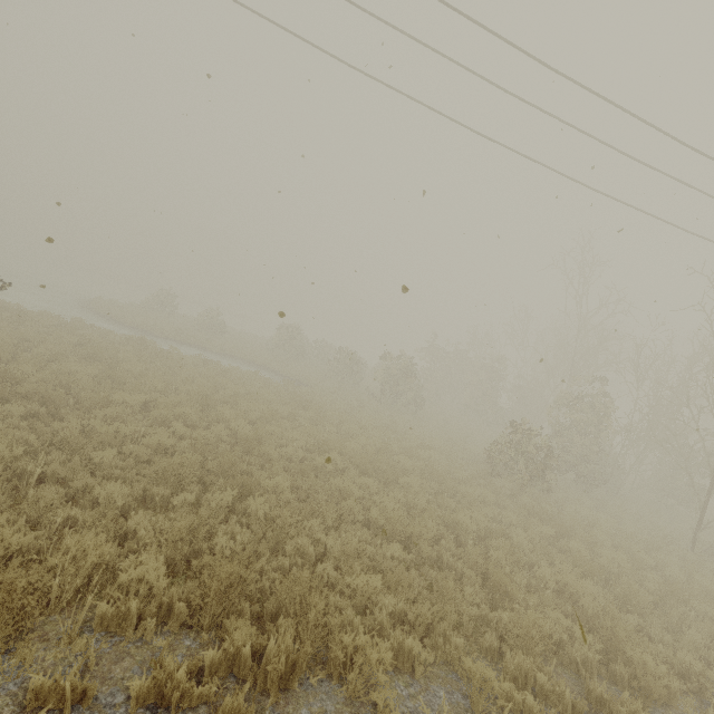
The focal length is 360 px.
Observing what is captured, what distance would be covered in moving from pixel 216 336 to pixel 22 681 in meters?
27.6

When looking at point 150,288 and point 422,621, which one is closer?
point 422,621

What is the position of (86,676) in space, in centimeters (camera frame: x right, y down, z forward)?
(-255, 301, 336)

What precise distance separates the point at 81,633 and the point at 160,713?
50.2 inches

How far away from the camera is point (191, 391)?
39.8ft

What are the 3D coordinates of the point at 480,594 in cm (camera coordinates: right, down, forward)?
(226, 434, 654)

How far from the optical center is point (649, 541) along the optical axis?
11.4 m

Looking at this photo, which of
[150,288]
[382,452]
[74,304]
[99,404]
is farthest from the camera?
[150,288]

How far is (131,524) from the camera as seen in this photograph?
5.31 m

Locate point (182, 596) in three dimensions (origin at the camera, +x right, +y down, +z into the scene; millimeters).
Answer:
(-2115, 2899, 4324)

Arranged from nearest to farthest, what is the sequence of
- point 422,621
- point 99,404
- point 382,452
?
1. point 422,621
2. point 99,404
3. point 382,452

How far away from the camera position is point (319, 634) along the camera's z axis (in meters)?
4.66

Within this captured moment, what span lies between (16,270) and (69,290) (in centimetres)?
733

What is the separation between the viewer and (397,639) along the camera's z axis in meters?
4.62

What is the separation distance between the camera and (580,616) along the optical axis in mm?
6730

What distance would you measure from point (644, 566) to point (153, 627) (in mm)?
11927

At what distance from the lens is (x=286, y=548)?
6.05 meters

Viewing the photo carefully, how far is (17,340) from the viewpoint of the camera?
12.0 m

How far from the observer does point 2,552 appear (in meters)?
4.00

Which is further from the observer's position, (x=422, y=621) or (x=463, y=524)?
(x=463, y=524)

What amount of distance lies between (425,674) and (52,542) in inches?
208

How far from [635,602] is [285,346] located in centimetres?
2541
